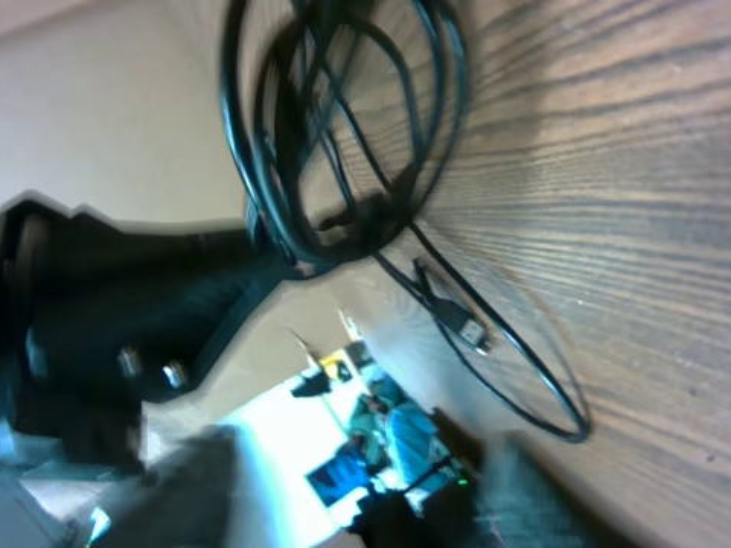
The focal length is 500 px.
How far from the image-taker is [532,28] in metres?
0.138

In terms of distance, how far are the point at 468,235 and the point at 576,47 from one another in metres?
0.132

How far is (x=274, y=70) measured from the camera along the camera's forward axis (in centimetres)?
15.7

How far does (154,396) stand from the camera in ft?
0.610

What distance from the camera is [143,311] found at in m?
0.158

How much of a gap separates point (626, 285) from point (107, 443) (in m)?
0.186

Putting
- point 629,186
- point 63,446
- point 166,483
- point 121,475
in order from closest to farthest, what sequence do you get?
1. point 166,483
2. point 629,186
3. point 63,446
4. point 121,475

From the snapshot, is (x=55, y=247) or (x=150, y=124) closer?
(x=55, y=247)

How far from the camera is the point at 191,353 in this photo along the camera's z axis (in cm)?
18.2

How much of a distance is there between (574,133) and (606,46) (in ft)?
0.097

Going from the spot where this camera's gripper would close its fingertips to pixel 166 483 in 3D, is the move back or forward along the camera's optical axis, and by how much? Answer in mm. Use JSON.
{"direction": "back", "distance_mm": 25}

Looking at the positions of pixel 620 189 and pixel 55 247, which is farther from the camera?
pixel 55 247

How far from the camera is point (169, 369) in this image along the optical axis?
181mm

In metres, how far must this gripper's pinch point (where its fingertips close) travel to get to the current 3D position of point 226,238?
0.095

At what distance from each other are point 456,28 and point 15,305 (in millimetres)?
170

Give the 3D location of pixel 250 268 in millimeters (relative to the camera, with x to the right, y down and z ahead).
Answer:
(-38, -2, 164)

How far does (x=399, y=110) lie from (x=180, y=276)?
145 mm

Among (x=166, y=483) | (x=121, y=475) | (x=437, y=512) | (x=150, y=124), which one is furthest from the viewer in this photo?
(x=150, y=124)

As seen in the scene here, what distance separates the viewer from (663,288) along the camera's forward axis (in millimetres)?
147

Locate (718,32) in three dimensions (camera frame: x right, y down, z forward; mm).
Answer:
(69, -48, 95)

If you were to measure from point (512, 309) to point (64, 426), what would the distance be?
19.9cm

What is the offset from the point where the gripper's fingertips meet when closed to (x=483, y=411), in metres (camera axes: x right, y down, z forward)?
(0.100, 0.084, 0.327)

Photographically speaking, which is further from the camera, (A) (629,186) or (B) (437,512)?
(B) (437,512)

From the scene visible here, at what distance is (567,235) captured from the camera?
17.6cm

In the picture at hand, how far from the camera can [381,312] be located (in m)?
0.626

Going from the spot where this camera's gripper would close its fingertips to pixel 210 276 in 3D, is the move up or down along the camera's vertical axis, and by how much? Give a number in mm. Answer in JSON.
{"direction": "up", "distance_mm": 34}

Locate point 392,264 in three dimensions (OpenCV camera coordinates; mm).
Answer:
(23, -9, 427)
